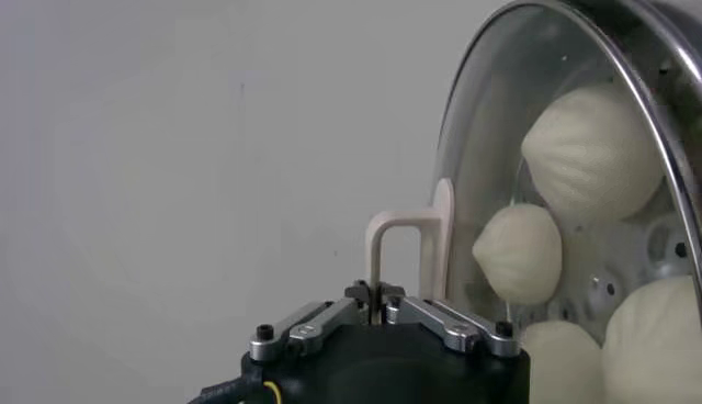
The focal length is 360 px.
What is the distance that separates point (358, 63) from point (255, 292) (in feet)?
1.166

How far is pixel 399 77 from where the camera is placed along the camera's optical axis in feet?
1.608

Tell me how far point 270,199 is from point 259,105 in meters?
0.128

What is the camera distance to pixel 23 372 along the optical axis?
0.535m

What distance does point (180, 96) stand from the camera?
0.484 metres

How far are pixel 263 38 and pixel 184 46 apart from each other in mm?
106

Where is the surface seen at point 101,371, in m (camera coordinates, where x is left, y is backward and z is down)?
(0.381, -0.536, 0.249)

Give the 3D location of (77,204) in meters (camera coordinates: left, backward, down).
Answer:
(0.386, -0.497, -0.001)

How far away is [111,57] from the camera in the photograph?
0.474 m

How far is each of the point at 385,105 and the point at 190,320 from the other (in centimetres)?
41.9

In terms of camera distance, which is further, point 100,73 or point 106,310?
point 106,310

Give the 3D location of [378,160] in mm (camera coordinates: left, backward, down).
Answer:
(-34, -505, -62)

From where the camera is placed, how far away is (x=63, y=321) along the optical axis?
0.523 metres

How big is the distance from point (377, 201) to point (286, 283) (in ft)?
0.587

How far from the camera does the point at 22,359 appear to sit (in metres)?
0.532

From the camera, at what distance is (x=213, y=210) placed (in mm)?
506

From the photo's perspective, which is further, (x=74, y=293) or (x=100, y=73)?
(x=74, y=293)

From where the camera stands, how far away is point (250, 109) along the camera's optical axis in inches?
19.30

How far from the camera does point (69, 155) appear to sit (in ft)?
1.597

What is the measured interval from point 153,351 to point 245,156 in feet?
1.070

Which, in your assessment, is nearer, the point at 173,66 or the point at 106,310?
the point at 173,66
